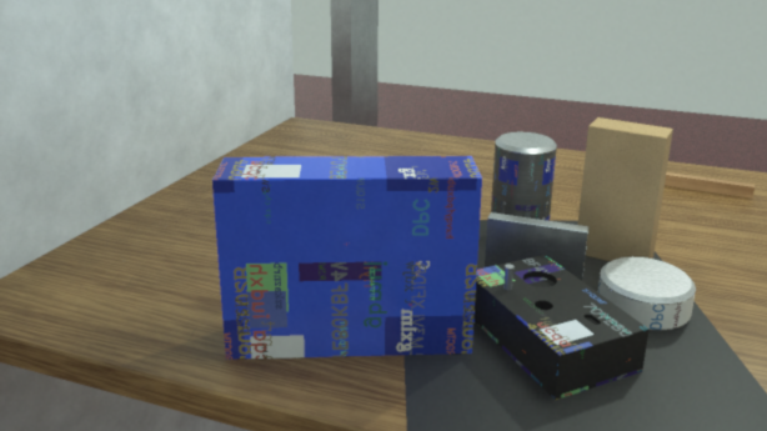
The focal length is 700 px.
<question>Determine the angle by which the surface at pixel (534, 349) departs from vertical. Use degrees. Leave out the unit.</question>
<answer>0</answer>
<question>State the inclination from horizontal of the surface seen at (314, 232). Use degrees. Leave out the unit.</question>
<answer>90</answer>
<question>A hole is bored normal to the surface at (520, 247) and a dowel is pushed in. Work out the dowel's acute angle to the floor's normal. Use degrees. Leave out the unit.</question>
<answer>90</answer>
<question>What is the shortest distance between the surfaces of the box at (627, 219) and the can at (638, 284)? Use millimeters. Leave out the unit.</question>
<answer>38</answer>
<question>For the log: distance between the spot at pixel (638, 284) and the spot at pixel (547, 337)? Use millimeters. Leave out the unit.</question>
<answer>143</answer>
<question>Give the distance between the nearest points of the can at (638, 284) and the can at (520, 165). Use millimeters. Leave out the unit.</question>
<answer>95</answer>
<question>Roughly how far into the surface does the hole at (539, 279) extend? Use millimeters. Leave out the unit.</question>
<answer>6</answer>
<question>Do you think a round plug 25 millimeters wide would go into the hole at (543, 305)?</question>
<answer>no</answer>
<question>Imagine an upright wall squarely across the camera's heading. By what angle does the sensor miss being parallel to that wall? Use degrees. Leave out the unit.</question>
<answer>24</answer>
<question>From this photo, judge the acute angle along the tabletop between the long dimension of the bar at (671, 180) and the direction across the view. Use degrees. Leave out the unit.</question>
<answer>24</answer>
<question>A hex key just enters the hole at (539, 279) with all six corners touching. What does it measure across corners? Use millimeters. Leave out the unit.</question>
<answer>31</answer>
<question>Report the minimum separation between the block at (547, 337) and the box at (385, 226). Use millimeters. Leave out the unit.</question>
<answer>9</answer>
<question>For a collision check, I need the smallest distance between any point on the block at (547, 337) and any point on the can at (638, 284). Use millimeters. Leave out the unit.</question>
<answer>28</answer>
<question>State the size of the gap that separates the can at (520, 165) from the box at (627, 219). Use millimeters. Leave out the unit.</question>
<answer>31</answer>
